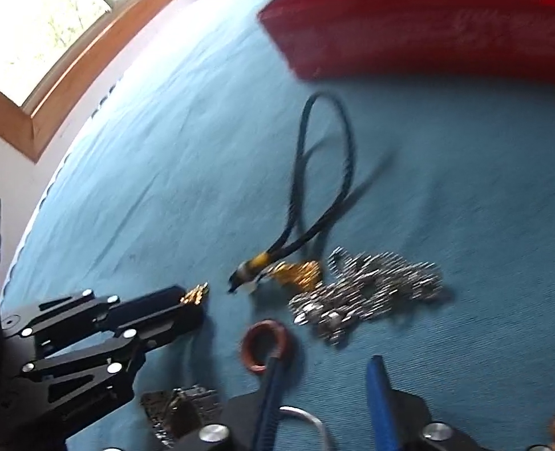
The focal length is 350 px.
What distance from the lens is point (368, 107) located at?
0.21 metres

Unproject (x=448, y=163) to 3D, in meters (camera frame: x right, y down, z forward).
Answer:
(0.086, -0.034, 0.163)

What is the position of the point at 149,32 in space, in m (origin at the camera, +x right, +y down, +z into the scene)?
(-0.658, -0.974, 1.486)

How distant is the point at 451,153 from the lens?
16.5cm

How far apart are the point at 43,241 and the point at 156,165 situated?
0.31 meters

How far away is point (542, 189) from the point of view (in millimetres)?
128

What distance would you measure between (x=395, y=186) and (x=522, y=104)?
3.64 inches

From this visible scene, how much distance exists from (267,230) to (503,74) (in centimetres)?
17.7

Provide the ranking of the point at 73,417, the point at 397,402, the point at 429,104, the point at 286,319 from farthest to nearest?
the point at 429,104 → the point at 286,319 → the point at 73,417 → the point at 397,402

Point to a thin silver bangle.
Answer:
[313, 449]

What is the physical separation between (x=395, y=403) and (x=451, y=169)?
0.408 feet

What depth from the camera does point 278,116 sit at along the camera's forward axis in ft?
0.86

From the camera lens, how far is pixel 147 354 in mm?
215

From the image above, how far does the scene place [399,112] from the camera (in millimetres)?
199

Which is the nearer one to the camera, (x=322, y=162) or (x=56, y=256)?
(x=322, y=162)

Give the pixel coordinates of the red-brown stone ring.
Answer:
(265, 347)

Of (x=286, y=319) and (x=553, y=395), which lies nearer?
(x=553, y=395)

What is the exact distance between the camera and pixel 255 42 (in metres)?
0.38

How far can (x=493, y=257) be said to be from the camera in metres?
0.13
